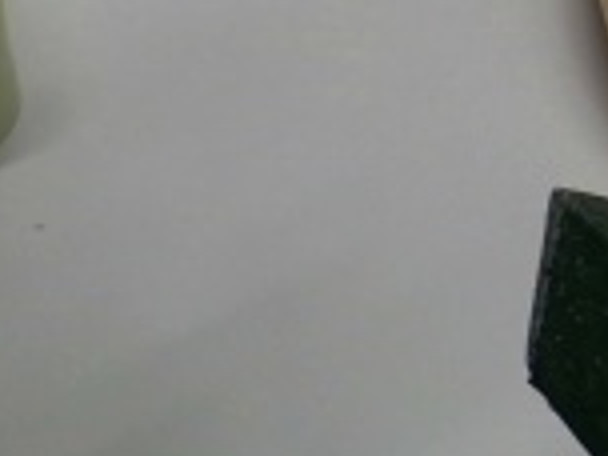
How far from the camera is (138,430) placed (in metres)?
0.153

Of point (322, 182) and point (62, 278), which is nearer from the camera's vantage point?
point (62, 278)

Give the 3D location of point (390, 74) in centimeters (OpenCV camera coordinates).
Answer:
(1.9, -3.7, 21.4)

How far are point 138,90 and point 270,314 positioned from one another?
6.3 cm

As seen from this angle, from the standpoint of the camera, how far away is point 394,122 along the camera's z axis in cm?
20.6

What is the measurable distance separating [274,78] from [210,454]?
92mm

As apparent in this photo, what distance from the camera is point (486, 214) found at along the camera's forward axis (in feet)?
0.643

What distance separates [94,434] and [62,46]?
9.6cm

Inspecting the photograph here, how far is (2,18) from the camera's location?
0.536 ft

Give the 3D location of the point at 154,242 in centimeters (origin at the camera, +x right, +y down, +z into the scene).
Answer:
(-3.1, 0.3, 17.5)

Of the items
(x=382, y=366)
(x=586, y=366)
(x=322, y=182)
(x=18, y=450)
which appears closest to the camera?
(x=586, y=366)

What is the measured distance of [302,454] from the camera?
0.518 ft

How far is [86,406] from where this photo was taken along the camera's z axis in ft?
0.504

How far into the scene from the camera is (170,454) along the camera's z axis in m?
0.152

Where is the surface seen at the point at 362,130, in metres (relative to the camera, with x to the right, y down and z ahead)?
(0.012, -0.022, 0.202)

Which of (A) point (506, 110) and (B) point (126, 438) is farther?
(A) point (506, 110)

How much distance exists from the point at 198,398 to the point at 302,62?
0.090 meters

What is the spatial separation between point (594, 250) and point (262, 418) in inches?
3.18

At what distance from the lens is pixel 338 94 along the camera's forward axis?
0.207 m

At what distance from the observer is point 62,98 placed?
0.191 meters

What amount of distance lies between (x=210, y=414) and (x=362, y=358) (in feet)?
0.103

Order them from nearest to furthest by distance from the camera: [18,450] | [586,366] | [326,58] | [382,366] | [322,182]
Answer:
[586,366] < [18,450] < [382,366] < [322,182] < [326,58]
